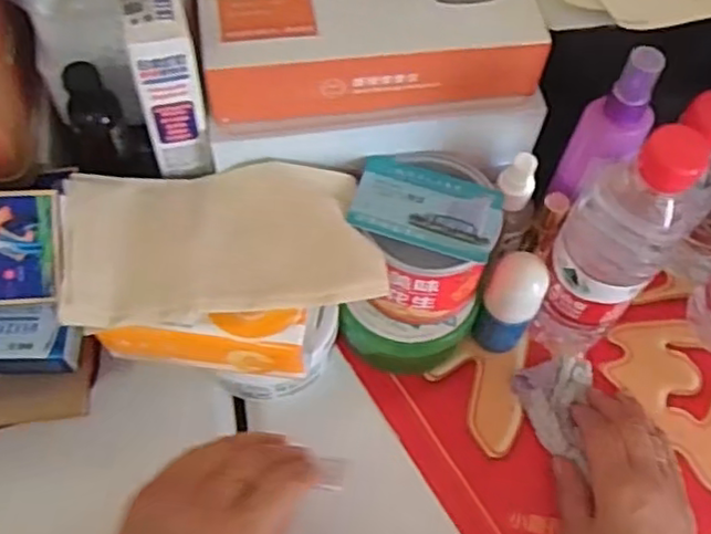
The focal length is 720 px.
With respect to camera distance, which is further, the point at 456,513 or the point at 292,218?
the point at 456,513

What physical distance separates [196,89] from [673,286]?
0.383 m

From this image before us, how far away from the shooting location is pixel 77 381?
452 mm

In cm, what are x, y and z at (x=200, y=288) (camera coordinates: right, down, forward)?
(-8.4, 1.2, 39.7)

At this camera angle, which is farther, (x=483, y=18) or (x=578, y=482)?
(x=578, y=482)

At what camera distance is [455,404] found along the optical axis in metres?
0.498

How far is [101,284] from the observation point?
391 mm

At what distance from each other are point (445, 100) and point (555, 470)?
0.248m

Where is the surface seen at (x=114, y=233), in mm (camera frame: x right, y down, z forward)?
(-132, -18, 405)

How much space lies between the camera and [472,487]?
0.470 meters

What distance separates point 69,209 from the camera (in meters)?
0.400

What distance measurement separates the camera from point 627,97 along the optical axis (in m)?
0.395

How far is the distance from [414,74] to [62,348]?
9.93 inches

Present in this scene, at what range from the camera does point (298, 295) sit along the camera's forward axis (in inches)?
15.72

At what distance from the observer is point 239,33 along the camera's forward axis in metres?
0.398

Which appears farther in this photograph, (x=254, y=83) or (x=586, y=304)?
(x=586, y=304)

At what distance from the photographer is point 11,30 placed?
436 mm

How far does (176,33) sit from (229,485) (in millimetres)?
218

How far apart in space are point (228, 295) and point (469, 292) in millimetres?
155

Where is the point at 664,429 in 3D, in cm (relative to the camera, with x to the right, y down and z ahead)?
(21.7, 11.4, 49.0)

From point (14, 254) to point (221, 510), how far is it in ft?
0.580
